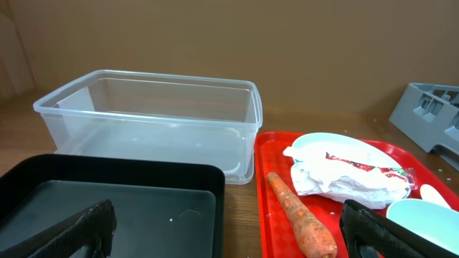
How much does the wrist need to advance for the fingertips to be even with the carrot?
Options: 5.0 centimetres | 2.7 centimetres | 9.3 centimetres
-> 9.3 centimetres
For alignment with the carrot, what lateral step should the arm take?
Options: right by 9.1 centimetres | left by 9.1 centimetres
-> right by 9.1 centimetres
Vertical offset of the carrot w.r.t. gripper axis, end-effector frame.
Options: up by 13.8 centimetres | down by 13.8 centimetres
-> down by 13.8 centimetres
